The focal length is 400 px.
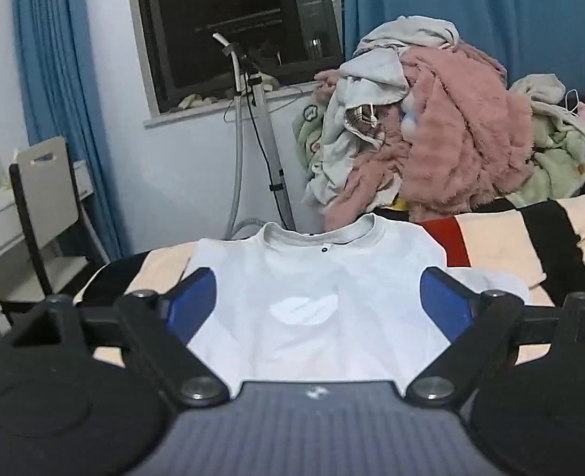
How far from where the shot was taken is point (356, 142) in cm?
124.1

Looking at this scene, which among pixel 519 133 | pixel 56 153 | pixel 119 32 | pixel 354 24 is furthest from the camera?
pixel 119 32

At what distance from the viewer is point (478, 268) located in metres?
0.544

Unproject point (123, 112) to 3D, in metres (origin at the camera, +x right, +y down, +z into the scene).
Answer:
(-0.841, -0.586, 1.756)

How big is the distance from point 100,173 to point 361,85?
134.9cm

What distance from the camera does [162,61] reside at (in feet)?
5.667

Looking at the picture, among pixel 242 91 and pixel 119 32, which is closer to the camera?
pixel 242 91

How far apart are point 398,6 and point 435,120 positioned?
69.3 cm

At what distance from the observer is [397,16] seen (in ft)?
4.571

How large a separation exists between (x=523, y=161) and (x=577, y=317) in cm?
122.5

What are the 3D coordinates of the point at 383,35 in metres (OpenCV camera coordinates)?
(0.322, -0.718, 1.258)

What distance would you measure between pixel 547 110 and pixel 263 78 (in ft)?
3.844

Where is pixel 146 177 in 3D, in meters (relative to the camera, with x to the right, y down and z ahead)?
(-0.732, -0.284, 1.873)

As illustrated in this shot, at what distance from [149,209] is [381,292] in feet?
5.414

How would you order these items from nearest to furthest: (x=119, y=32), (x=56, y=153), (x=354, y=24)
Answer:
1. (x=56, y=153)
2. (x=354, y=24)
3. (x=119, y=32)

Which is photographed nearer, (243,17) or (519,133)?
(519,133)

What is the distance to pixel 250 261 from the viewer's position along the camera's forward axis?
672 mm

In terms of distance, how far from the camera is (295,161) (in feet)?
5.414

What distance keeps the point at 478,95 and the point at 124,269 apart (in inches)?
42.04

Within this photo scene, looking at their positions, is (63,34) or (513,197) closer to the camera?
(513,197)

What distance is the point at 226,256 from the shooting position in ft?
2.194

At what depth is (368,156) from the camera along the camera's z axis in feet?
4.057

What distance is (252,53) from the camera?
67.10 inches
